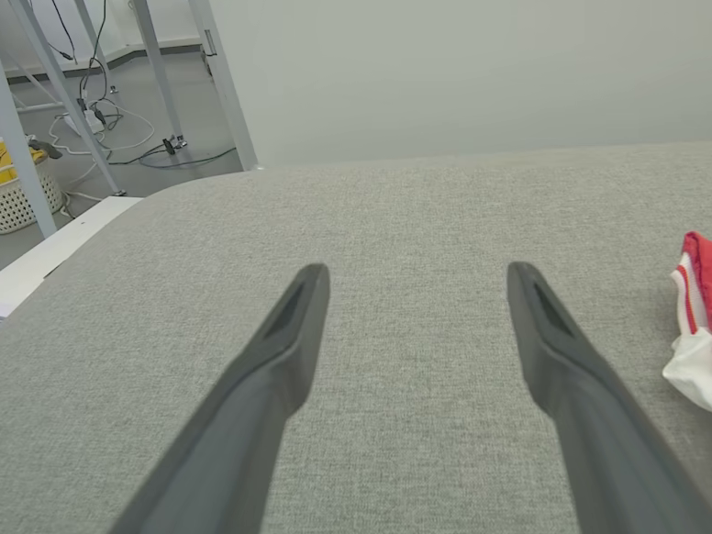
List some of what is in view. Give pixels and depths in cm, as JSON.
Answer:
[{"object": "basket", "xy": [0, 194], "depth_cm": 128.0}]

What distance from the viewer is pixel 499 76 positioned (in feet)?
1.918

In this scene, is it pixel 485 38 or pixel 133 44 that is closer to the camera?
pixel 485 38

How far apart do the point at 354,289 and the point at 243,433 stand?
0.216m

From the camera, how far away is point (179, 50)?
2.847 meters

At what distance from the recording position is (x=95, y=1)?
103.70 inches

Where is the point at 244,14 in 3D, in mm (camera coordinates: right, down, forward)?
(-152, -348, 611)

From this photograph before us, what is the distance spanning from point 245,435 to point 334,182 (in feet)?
1.195

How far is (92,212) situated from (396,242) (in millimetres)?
821

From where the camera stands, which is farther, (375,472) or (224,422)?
(375,472)

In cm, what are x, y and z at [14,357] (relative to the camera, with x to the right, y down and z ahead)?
(-22.2, 5.9, 31.0)

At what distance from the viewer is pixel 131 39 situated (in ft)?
9.311

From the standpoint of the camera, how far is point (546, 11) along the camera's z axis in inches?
20.52

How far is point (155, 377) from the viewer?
0.865 ft

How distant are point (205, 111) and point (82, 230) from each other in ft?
4.005

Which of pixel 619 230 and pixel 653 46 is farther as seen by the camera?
pixel 653 46

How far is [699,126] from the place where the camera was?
22.24 inches

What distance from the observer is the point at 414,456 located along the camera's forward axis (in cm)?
19.7
